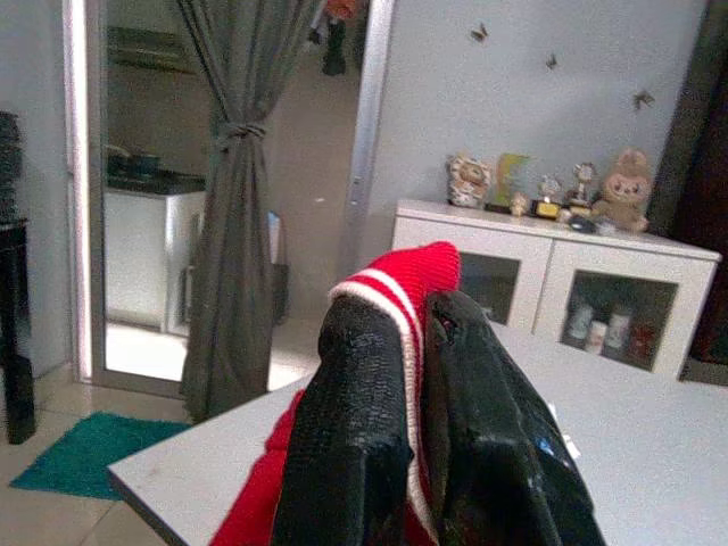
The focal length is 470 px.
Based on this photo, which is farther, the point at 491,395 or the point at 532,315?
the point at 532,315

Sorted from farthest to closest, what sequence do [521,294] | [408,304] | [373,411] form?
[521,294]
[408,304]
[373,411]

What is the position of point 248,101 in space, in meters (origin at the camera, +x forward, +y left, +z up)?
(1.370, 0.359, 0.516)

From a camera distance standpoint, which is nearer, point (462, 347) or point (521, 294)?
point (462, 347)

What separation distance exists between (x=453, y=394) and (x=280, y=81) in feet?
4.77

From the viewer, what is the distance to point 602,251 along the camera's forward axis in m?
1.10

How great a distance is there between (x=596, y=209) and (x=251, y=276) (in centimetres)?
108.4

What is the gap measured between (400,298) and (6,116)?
1513mm

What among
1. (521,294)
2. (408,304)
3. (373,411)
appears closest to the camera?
(373,411)

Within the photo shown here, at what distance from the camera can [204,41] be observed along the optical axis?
1.34 m

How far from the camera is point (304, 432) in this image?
0.06 meters

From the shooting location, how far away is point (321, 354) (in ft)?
0.24

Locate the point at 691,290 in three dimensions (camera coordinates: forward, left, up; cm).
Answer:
(110.3, -78.3, -4.1)

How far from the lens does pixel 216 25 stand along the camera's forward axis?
1344 millimetres

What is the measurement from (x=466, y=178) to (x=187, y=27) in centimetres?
95.5

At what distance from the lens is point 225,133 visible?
1375 mm

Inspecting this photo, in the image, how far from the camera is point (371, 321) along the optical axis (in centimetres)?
7.6

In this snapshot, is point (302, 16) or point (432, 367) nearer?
point (432, 367)

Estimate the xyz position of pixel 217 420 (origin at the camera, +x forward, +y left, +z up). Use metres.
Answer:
(0.519, 0.171, -0.167)

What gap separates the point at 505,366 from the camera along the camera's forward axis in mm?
71

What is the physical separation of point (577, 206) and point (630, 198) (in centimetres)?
14.7

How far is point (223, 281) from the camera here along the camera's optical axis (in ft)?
4.80

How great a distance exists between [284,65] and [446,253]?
1.41 m
